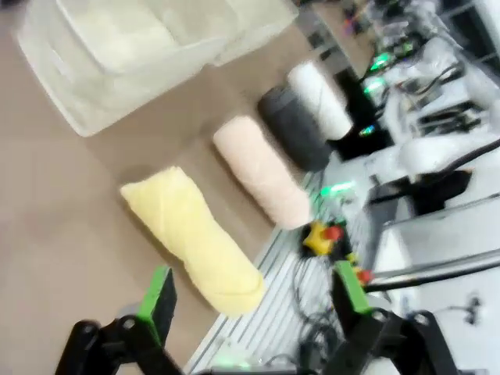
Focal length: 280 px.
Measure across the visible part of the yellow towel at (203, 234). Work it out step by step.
Real span ≈ 6.5 cm
Edge pixels: (178, 256), (217, 223)
Span in pixels = √((217 - 178)² + (256 - 223)²) = 51 px
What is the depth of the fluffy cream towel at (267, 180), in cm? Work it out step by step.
Real span ≈ 21.7 cm
Edge pixels: (226, 122), (300, 226)
Span in pixels = √((300 - 226)² + (226 - 122)²) = 128 px
Distance = focal length · real span / span in pixels = 280 · 21.7 / 128 = 47.5 cm
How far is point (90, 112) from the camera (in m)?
0.289
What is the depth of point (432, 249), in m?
2.461
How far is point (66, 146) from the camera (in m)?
0.301
